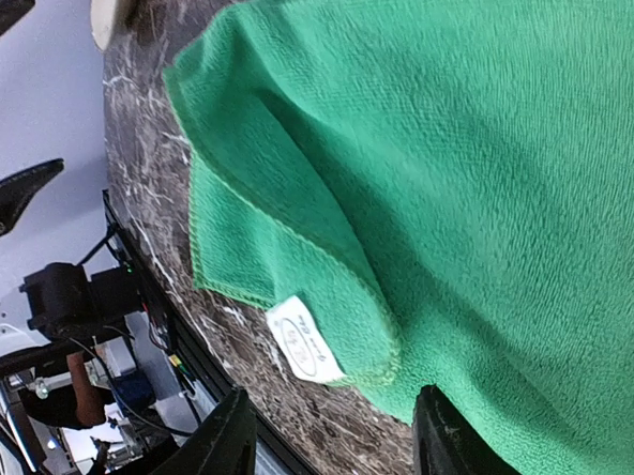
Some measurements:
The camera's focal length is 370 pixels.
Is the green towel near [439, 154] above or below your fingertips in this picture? In the picture, the green towel near [439, 154] is above the fingertips.
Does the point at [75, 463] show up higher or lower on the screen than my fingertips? The point at [75, 463] is lower in the image.
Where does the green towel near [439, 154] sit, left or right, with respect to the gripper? From what I can see, right.
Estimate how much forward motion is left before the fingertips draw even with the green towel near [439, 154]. The green towel near [439, 154] is 1 in ahead.
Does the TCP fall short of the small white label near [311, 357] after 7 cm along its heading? No
